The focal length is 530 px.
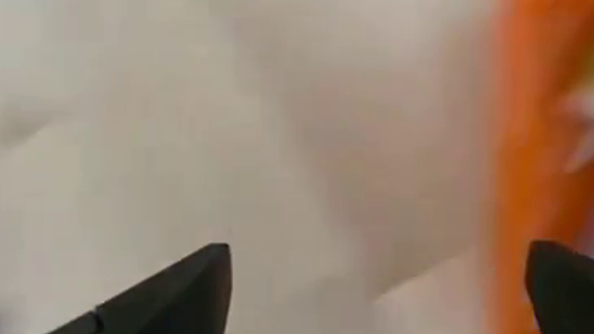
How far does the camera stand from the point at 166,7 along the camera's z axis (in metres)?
0.19

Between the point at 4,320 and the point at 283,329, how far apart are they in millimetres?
112

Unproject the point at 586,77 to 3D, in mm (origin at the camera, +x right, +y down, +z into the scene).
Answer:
(90, -28, 157)

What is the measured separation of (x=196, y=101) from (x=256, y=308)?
8.0 centimetres

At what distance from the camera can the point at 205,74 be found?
19.2 cm

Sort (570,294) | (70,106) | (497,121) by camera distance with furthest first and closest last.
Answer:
(70,106), (497,121), (570,294)

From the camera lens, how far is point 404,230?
18.9 centimetres

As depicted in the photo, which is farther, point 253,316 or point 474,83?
point 253,316

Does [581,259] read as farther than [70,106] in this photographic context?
No

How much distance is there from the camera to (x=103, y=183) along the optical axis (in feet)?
0.67

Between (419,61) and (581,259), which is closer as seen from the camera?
(581,259)

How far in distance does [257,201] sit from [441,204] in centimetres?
6.7

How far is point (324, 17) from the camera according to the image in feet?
0.60

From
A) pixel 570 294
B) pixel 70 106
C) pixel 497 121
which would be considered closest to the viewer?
pixel 570 294

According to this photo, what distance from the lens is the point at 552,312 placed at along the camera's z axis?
3.63 inches

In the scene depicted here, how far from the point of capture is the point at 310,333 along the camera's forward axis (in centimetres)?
19.9

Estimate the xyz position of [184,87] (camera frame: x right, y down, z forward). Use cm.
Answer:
(-4.0, -2.9, 19.3)

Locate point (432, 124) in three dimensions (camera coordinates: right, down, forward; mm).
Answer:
(48, -15, 182)

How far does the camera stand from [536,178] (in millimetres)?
177

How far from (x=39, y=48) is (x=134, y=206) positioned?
0.217 ft

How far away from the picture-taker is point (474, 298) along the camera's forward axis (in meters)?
0.19

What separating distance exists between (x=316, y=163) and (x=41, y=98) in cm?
10.4

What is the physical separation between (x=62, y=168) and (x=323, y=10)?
11.3 centimetres
